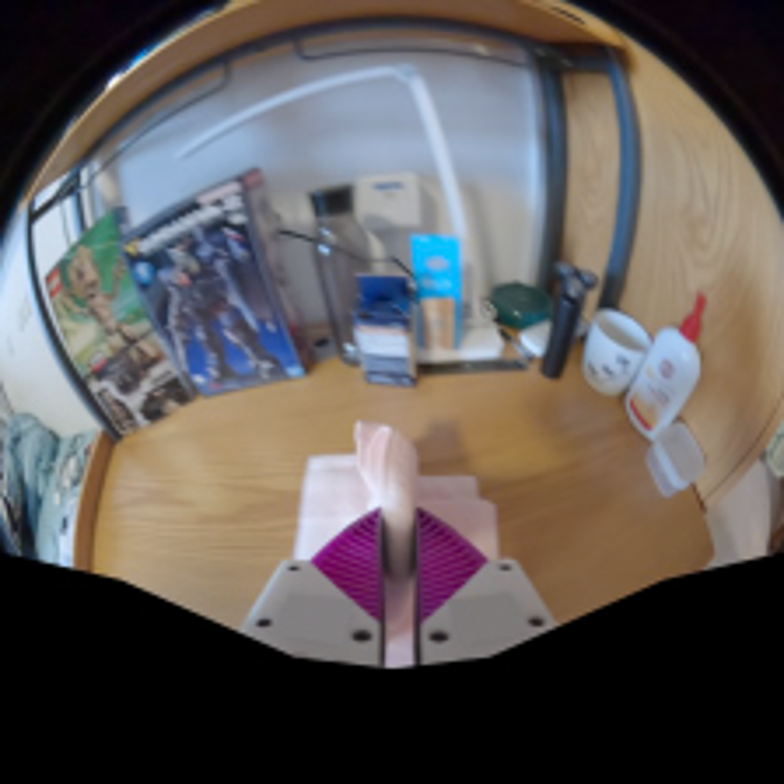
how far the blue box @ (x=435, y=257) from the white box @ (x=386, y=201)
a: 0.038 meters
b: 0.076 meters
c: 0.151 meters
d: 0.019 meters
c
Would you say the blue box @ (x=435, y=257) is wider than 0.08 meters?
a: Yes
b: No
b
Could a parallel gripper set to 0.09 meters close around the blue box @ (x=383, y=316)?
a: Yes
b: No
a
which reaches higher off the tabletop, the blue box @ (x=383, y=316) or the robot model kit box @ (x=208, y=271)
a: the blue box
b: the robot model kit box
b
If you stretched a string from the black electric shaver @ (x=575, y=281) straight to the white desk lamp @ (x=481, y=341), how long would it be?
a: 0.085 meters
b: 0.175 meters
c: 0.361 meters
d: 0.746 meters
b
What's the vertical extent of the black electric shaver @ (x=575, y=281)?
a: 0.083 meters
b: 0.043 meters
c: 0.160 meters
c
